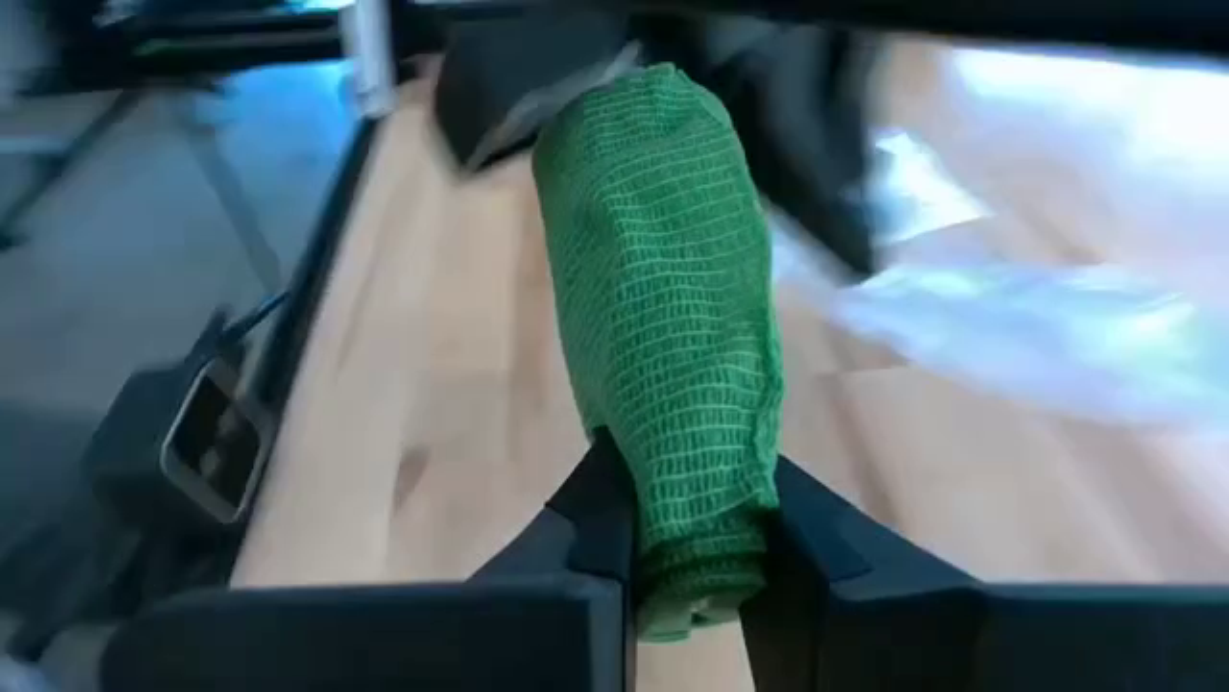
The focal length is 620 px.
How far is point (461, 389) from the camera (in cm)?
27.4
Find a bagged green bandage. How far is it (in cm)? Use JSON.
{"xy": [659, 248], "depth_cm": 9.0}
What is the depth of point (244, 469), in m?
0.225
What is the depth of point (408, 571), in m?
0.216
